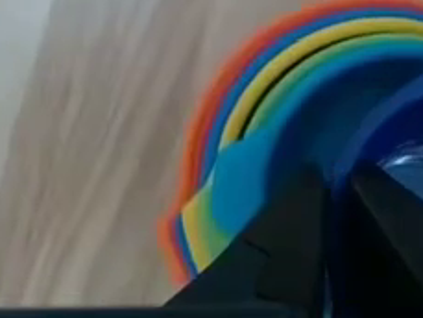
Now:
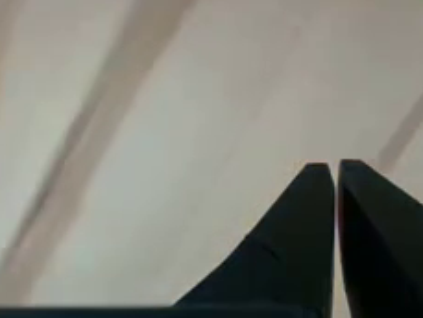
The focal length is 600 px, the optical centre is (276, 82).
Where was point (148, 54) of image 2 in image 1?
out of view
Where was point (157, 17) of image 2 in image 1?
hidden
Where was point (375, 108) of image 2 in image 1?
out of view
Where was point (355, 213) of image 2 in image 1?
on the gripper
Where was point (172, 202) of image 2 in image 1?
out of view
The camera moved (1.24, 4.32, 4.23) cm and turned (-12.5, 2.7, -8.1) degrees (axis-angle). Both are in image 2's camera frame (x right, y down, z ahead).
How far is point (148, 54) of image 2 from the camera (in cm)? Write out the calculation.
Match in image 1: out of view, so can't triangulate
Depth by eye ≈ 17.7 cm
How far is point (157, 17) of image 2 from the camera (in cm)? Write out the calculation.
Match in image 1: hidden, so can't triangulate
Depth by eye ≈ 17.4 cm
